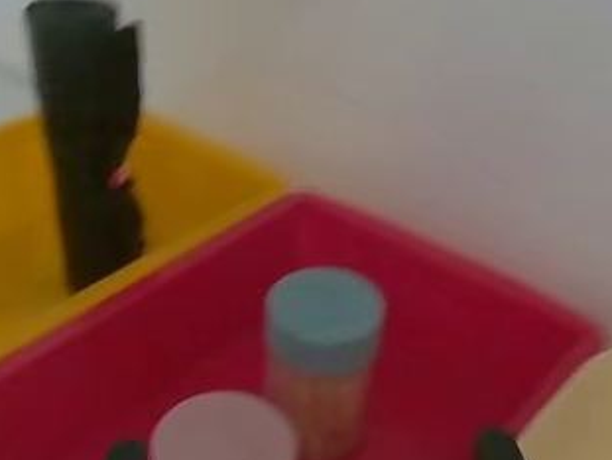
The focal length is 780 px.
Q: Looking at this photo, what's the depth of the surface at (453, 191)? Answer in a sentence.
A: I'd estimate 45.1 cm.
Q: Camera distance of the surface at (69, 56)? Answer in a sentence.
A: It's about 36.3 cm away.
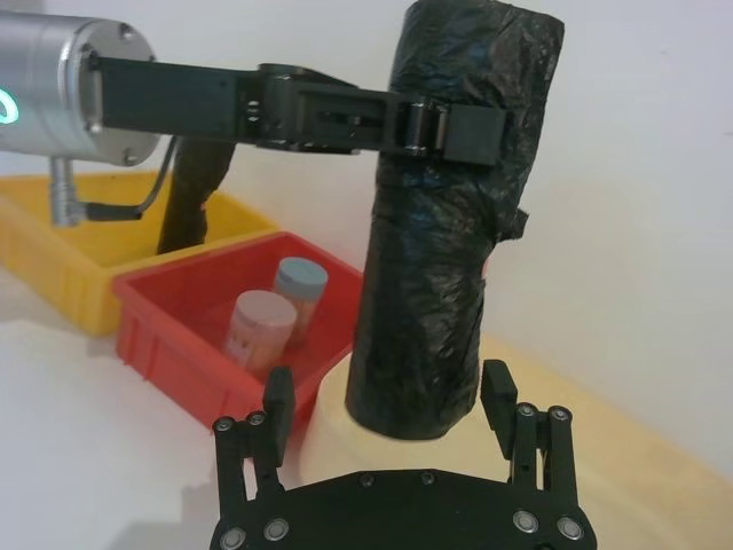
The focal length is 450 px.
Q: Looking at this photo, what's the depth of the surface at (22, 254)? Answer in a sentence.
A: I'd estimate 39.1 cm.
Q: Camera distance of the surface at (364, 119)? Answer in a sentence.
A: It's about 14.5 cm away.
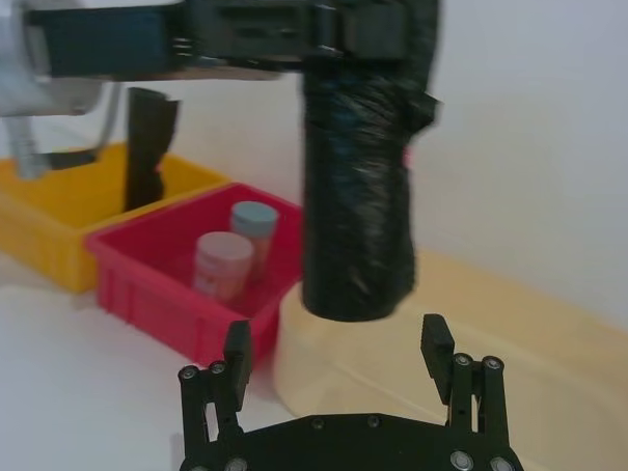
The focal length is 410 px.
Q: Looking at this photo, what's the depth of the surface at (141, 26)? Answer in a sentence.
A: I'd estimate 15.9 cm.
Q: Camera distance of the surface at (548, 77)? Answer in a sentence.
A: It's about 43.4 cm away.
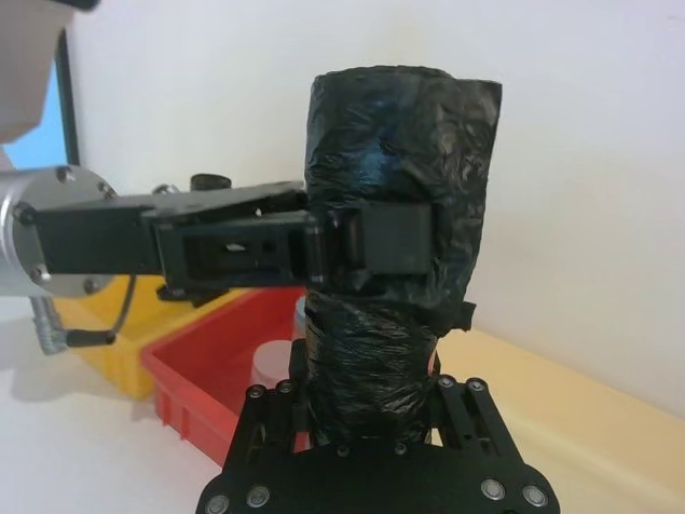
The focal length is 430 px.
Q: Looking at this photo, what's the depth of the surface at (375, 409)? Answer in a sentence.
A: I'd estimate 12.7 cm.
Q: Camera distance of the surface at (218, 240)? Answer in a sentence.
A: It's about 12.1 cm away.
